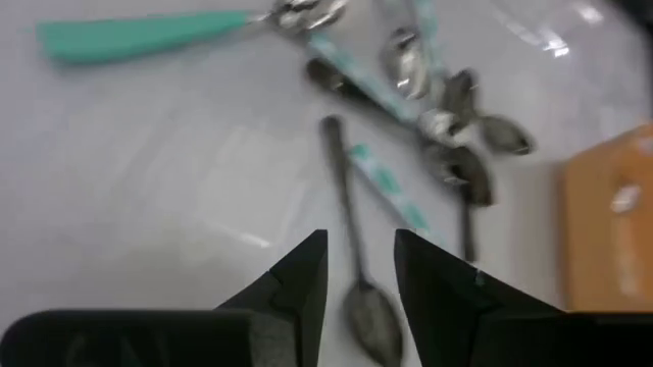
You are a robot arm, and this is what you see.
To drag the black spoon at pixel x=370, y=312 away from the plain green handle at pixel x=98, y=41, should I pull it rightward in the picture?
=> yes
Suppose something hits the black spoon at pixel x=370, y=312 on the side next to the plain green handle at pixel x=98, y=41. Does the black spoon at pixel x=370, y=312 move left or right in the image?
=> right
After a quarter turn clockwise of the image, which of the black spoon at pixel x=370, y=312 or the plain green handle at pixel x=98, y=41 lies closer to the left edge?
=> the black spoon
